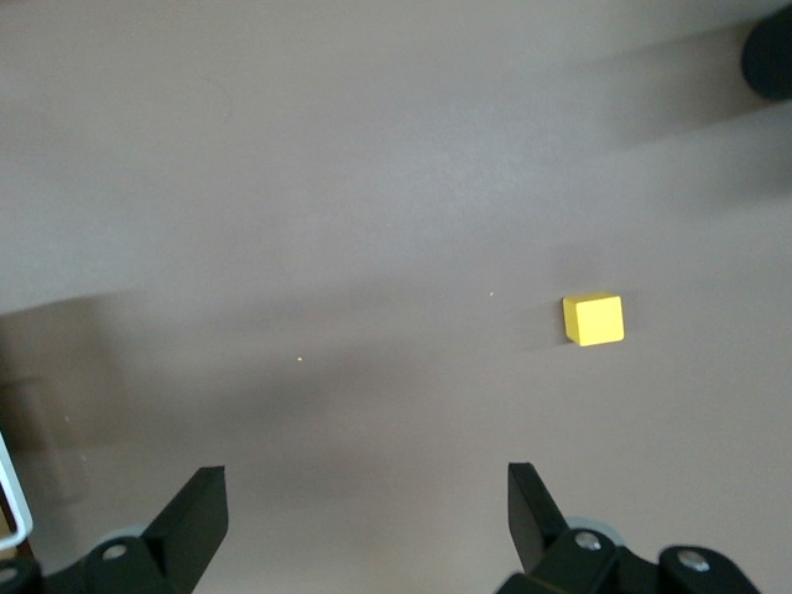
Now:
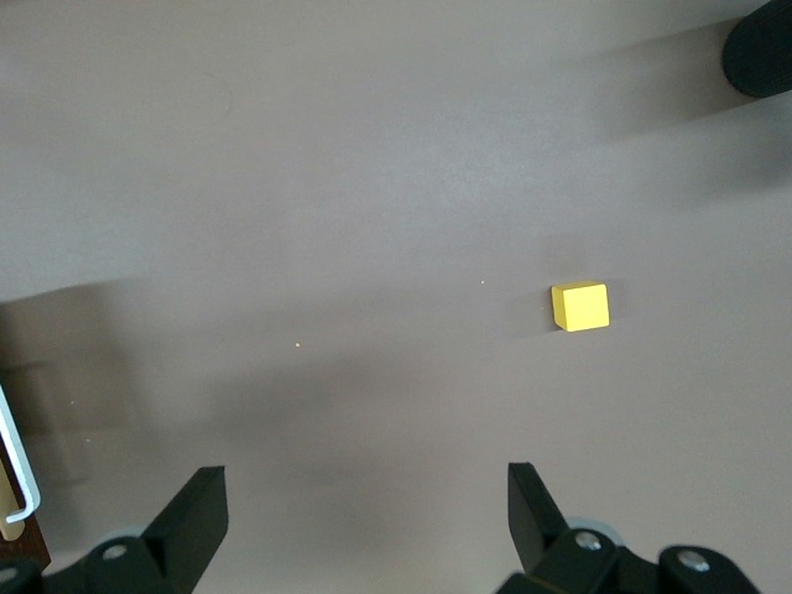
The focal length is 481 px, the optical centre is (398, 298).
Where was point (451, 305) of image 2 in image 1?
[458, 317]
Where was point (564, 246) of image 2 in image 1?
[576, 256]
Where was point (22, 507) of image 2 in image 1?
[14, 532]
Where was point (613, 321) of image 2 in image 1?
[627, 333]
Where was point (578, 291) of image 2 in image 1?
[591, 303]
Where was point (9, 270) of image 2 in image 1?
[1, 282]
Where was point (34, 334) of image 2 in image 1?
[27, 348]
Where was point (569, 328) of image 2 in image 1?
[582, 342]
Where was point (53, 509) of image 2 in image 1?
[48, 528]
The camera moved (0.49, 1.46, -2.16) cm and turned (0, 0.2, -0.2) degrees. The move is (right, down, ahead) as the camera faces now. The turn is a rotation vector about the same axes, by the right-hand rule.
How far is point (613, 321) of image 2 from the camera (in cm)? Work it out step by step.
Same point in image 1: (627, 333)
Lens distortion: small
With the camera's turn undone = (627, 333) rotated by (0, -0.2, 0.2) degrees = (625, 334)
Shift in y = 334 - 321 = 13 px
Pixels from centre = 334 - 298 = 36 px
Depth = (focal length * move down - pixels from centre * move ahead) / shift = (481 * 1.46 - 36 * (-2.16)) / 13 = (702.26 - (-77.76)) / 13 = 780.02 / 13 = 60.0 cm
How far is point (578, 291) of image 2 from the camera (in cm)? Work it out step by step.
Same point in image 1: (591, 303)
Lens distortion: small
With the camera's turn undone = (591, 303) rotated by (0, -0.2, 0.2) degrees = (589, 304)
Shift in y = 304 - 291 = 13 px
Pixels from centre = 304 - 298 = 6 px
Depth = (focal length * move down - pixels from centre * move ahead) / shift = (481 * 1.46 - 6 * (-2.16)) / 13 = (702.26 - (-12.96)) / 13 = 715.22 / 13 = 55.0 cm
